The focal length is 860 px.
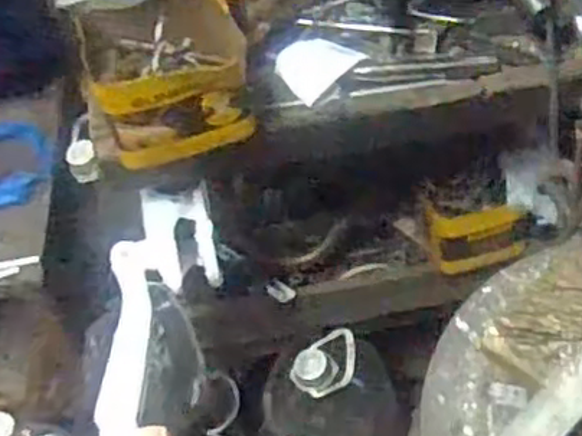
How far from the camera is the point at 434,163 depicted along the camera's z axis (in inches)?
42.68

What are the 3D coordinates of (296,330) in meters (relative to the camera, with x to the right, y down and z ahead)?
(0.015, 0.148, 1.173)

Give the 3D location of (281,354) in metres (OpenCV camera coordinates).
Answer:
(-0.004, 0.180, 1.177)

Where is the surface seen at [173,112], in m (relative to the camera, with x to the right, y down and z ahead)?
(-0.090, -0.087, 0.733)

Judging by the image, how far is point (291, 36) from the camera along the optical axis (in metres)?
0.829

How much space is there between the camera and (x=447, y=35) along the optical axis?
85.2 cm

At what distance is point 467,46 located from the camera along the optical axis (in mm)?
851

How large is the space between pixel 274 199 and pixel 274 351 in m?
0.206

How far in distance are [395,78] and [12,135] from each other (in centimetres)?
65.3

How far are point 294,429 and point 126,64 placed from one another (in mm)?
576

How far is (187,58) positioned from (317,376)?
45.7 cm

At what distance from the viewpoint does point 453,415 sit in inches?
19.53

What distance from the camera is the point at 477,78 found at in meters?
0.808

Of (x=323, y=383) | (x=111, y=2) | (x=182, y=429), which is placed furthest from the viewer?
(x=182, y=429)

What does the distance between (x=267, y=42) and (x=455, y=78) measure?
7.13 inches

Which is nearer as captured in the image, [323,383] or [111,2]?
[111,2]

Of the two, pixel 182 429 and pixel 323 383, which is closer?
pixel 323 383

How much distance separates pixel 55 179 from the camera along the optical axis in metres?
1.203

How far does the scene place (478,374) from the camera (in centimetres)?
51.1

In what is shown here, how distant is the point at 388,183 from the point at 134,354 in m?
0.437

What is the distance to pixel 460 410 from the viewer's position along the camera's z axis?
0.497 metres

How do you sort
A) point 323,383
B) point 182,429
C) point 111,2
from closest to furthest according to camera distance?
point 111,2, point 323,383, point 182,429
